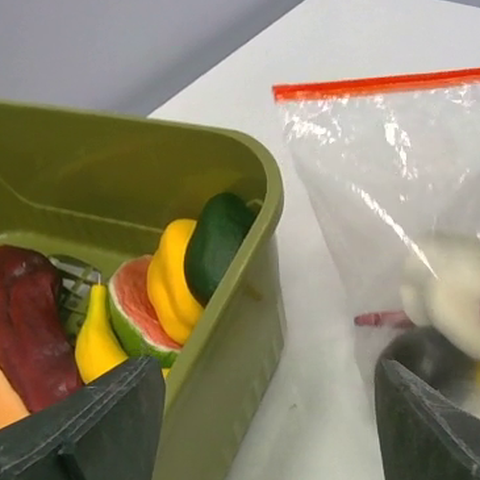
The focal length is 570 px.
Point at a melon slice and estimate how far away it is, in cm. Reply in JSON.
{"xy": [142, 337], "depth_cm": 41.0}
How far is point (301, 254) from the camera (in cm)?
52.3
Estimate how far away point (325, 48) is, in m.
0.738
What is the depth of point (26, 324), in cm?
44.6
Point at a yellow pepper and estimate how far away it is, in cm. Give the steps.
Position in the image: (176, 308)
Endpoints: (169, 225), (178, 342)
Span in pixels = √((178 - 169)² + (342 - 225)²) = 117 px
Physical span ≈ 8.5 cm
Depth = focal length · physical span / span in pixels = 570 · 8.5 / 117 = 41.4 cm
